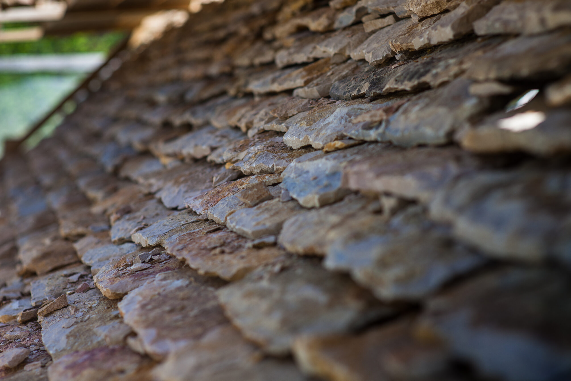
* **real distance the stone fragment at [296, 307] to pixel [477, 321]:** 20.0 centimeters
* **the stone fragment at [296, 307] depth estimate:** 70.9 centimeters
* **distance between pixel [254, 226] and pixel [363, 304]:** 26.6 centimeters
* **viewer distance to pixel [474, 116]:** 74.6 centimeters
* **pixel [363, 304] distance from viewpoint:** 67.8 centimeters
